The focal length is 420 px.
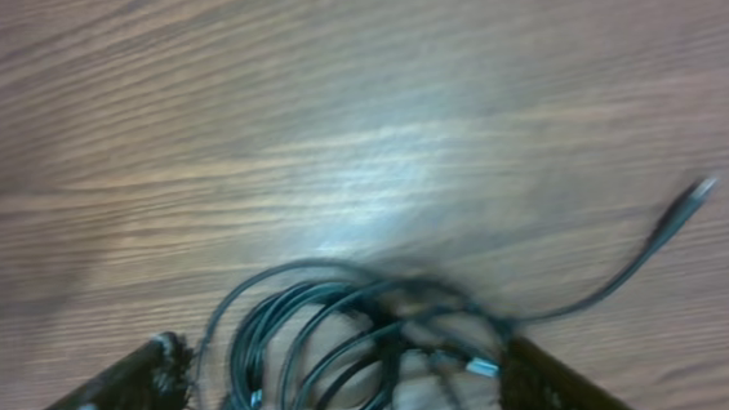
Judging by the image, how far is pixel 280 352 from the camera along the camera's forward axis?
259mm

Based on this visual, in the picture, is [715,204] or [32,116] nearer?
[715,204]

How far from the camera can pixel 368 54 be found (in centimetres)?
26.7

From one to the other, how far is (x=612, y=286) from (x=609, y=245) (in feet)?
0.079

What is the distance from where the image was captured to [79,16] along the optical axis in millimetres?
282

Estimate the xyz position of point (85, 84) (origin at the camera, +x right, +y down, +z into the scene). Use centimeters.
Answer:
(-19.2, -8.3, 27.9)

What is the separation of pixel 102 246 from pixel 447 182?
229mm

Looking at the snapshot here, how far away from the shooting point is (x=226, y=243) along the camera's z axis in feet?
0.871

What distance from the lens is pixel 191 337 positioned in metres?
0.263

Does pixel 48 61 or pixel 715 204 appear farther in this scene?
pixel 48 61

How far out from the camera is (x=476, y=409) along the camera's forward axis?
0.249 meters

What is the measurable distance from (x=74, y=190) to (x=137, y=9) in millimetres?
131

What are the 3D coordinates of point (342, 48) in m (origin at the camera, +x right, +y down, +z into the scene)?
(-0.014, -0.101, 0.268)

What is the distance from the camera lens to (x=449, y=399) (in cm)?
25.1

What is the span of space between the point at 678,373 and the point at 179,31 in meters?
0.373

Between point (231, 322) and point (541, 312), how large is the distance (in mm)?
189

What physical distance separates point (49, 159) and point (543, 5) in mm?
340

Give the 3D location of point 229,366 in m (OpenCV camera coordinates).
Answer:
(-0.085, 0.101, 0.258)

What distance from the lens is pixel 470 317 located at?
25.3 cm

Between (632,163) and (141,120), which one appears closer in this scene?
(632,163)

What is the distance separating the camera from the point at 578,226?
0.827ft
